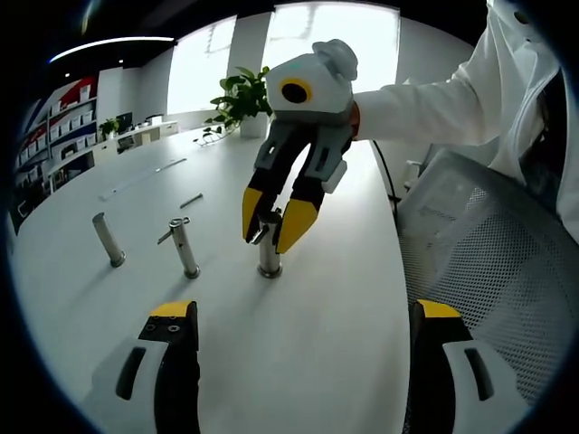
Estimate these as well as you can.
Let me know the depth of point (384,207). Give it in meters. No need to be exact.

0.4

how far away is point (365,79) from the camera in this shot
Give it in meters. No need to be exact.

1.8

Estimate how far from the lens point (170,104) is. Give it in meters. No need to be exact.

2.8

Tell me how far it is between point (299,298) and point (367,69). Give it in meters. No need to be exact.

2.6

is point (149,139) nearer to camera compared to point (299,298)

No

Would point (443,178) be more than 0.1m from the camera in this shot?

Yes

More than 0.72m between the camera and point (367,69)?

Yes

